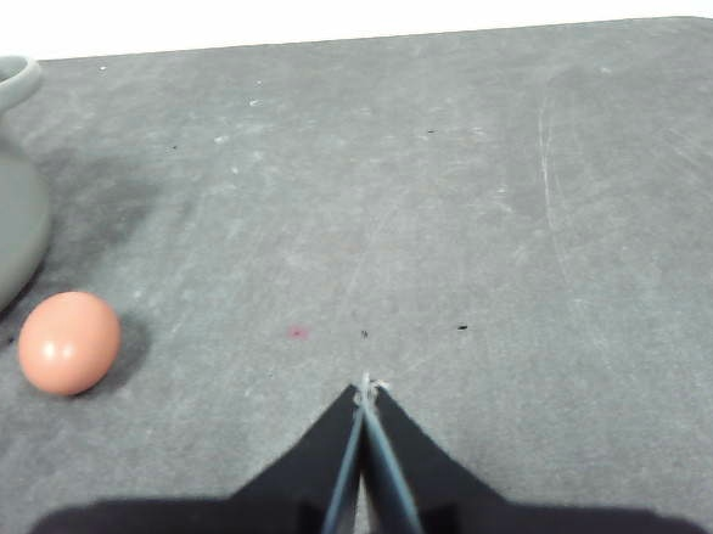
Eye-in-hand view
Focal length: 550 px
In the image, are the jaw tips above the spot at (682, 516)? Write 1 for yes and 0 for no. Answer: 1
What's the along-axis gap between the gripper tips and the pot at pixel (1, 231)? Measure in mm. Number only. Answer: 167
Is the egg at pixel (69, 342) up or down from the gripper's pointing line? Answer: down
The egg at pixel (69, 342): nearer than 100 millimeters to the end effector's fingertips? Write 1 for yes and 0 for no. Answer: 0
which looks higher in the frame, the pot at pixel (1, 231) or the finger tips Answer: the pot at pixel (1, 231)
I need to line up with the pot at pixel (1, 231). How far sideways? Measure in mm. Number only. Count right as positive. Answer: -194
